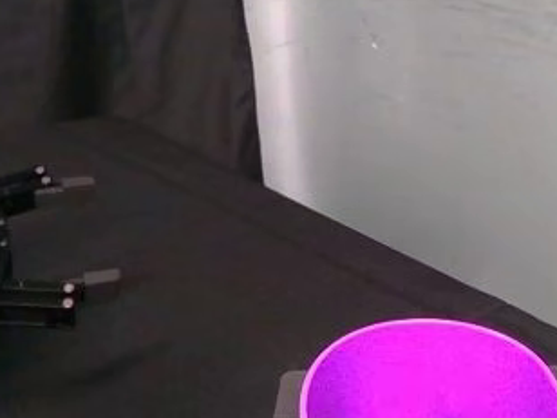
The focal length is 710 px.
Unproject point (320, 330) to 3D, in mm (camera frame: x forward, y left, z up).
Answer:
(509, -31, -85)

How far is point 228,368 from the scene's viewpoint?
1.573 ft

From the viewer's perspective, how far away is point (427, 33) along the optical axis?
33.75 inches

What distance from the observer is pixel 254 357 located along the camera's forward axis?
0.487 meters

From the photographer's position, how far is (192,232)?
2.114 feet

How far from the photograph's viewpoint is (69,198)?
454 mm

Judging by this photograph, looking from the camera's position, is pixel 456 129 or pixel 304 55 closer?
pixel 456 129

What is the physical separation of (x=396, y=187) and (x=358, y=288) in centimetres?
46.8

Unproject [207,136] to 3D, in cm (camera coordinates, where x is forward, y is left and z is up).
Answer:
(103.7, 10.0, 10.4)

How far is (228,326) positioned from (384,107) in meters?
0.525

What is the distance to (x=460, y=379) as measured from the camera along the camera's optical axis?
0.161 metres

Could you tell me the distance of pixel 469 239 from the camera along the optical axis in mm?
929

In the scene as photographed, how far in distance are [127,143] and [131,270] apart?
275mm

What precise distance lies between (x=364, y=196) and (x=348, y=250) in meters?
0.468

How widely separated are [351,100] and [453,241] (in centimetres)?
24.5

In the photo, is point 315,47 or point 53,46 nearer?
point 53,46

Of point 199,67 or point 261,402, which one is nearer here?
point 261,402

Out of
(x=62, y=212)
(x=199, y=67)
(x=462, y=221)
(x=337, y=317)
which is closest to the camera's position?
(x=337, y=317)

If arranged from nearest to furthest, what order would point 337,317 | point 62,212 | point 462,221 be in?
point 337,317 < point 62,212 < point 462,221

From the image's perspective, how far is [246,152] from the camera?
1.062 metres

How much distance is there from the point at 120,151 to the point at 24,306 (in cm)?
44.7

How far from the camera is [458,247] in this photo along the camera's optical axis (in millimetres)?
948

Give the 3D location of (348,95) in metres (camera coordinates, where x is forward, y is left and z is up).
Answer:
(1.007, -0.100, 0.163)
